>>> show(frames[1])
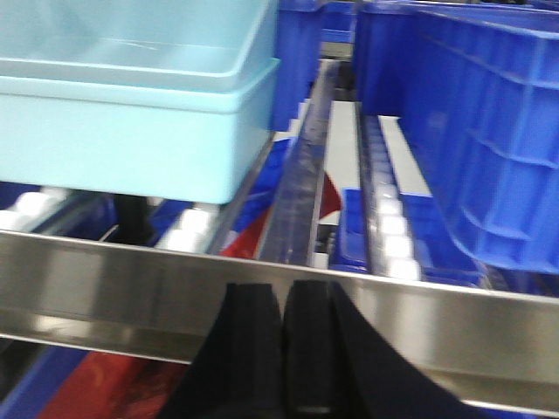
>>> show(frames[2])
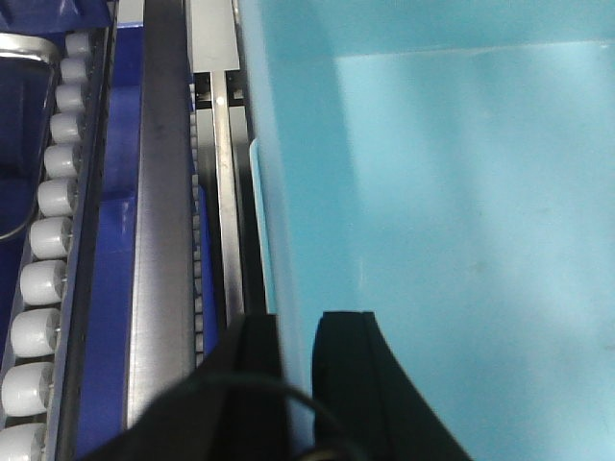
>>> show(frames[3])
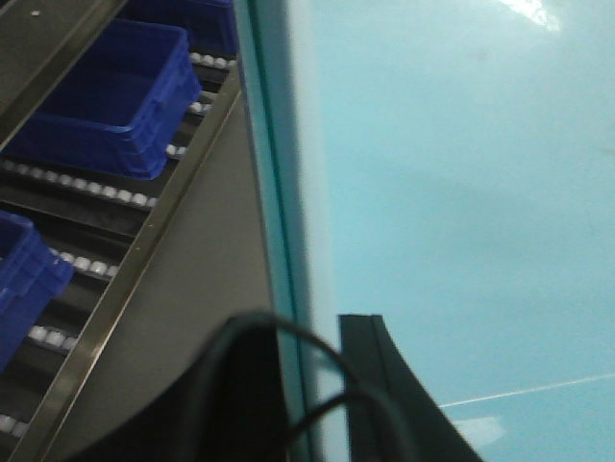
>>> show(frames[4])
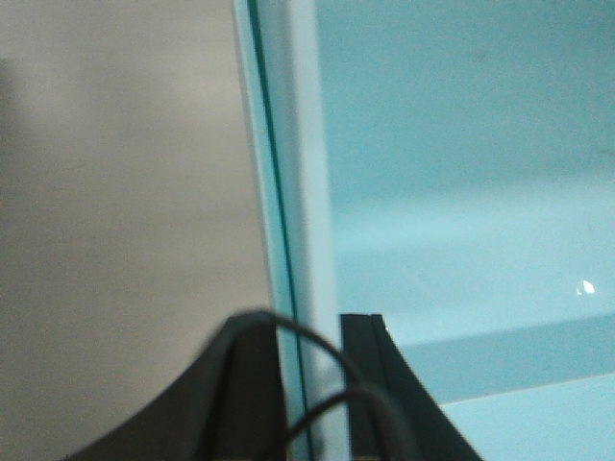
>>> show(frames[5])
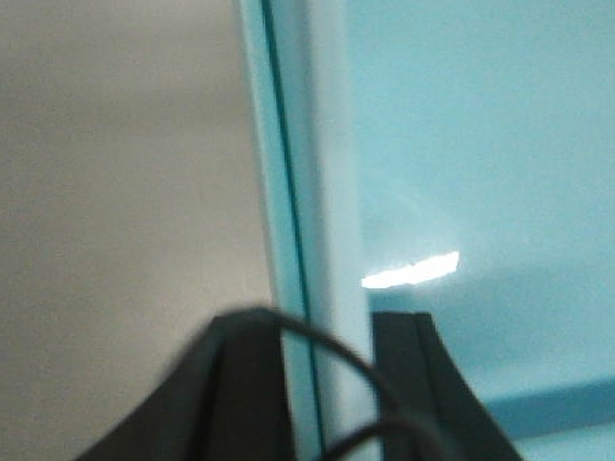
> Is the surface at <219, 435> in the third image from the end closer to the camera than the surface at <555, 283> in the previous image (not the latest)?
yes
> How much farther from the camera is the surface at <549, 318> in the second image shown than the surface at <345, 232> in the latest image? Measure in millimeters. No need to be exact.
119
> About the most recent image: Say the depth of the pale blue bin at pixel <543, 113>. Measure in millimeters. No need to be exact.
171
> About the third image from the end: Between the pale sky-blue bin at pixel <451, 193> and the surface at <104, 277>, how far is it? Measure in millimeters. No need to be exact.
860
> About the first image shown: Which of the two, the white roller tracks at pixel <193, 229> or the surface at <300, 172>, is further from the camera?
surface at <300, 172>
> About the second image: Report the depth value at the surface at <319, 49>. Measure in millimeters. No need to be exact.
229
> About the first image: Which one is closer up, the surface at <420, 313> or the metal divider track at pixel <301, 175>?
surface at <420, 313>
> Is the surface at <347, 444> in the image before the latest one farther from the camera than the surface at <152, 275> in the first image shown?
no
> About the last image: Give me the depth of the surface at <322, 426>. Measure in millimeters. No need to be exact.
92
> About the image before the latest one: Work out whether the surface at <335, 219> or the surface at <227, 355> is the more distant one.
surface at <335, 219>
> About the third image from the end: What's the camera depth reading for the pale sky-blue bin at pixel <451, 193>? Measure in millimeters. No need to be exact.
214
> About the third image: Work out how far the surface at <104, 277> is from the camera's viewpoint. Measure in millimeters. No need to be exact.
936
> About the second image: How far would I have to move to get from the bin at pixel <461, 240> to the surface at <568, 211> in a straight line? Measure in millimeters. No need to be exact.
50
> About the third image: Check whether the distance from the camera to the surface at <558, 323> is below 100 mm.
no
